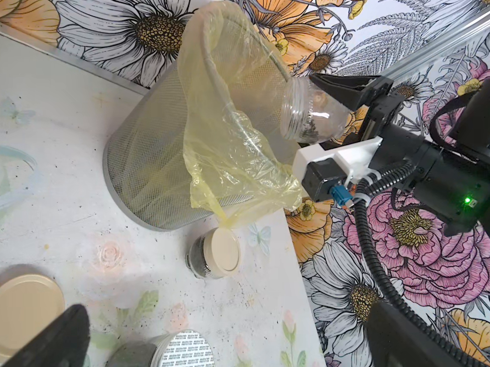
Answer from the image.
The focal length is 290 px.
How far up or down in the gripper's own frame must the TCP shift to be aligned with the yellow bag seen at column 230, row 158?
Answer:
57 millimeters down
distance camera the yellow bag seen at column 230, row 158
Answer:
321 millimeters
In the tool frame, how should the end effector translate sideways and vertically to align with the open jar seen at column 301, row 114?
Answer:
88 millimeters right / 31 millimeters down
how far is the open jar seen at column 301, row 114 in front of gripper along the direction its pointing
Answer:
292 millimeters
